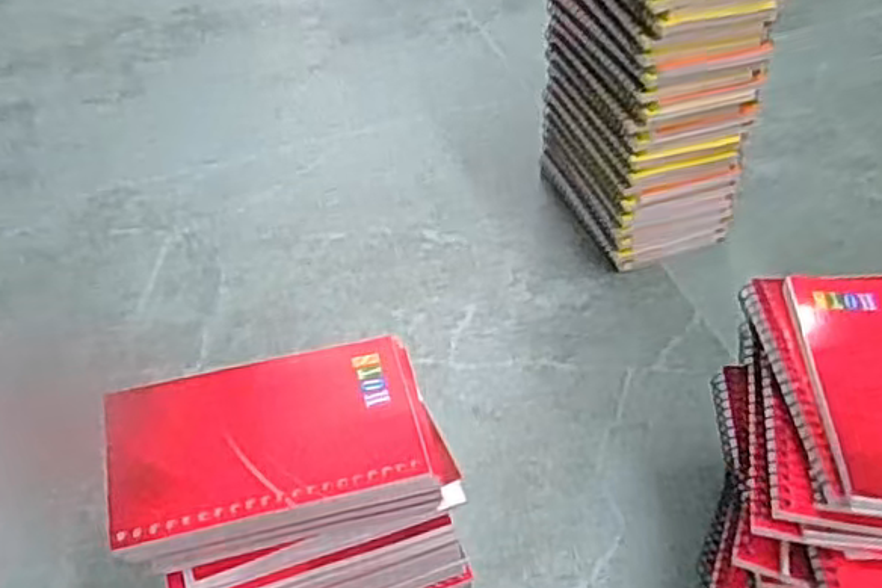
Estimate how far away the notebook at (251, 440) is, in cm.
39.6
